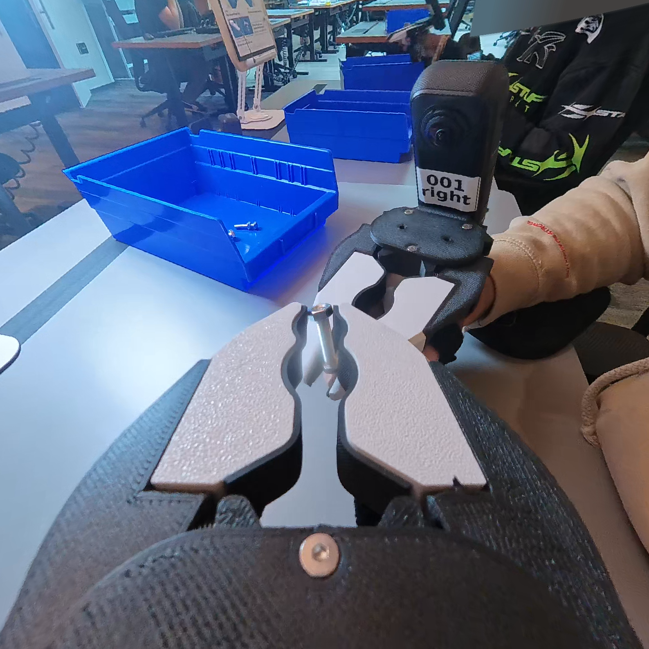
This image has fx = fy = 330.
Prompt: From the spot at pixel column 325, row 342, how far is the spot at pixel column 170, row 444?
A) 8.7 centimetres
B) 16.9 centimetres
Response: A)

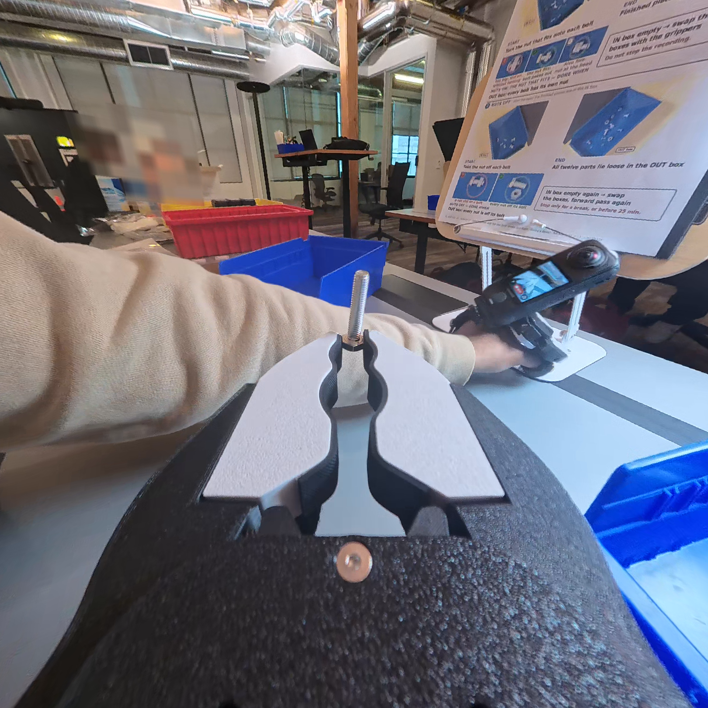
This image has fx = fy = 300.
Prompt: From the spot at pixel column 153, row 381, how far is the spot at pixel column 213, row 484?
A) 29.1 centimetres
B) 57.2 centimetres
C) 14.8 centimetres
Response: C)

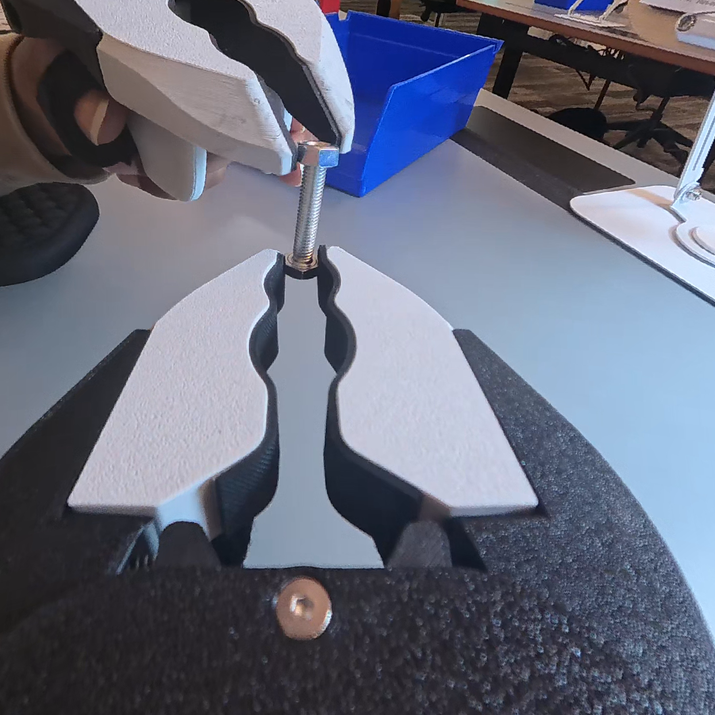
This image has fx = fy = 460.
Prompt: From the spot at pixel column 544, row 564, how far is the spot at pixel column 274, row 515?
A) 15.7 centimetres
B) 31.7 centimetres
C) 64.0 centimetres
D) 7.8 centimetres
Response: A)

